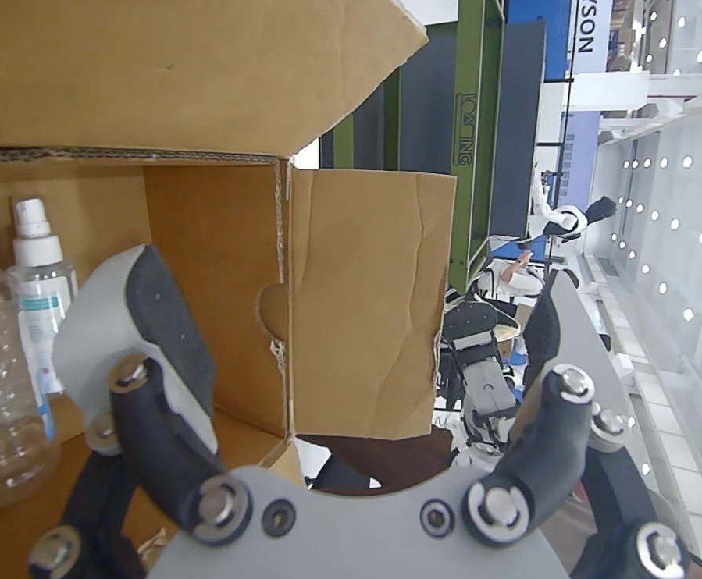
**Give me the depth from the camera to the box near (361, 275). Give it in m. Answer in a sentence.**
The camera is separated from the box near (361, 275) by 0.274 m.

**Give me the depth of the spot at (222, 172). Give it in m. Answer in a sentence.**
The camera is separated from the spot at (222, 172) by 0.267 m.

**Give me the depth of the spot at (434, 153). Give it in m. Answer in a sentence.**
The camera is separated from the spot at (434, 153) by 1.194 m.

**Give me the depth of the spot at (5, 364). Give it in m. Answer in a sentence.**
The camera is separated from the spot at (5, 364) by 0.228 m.

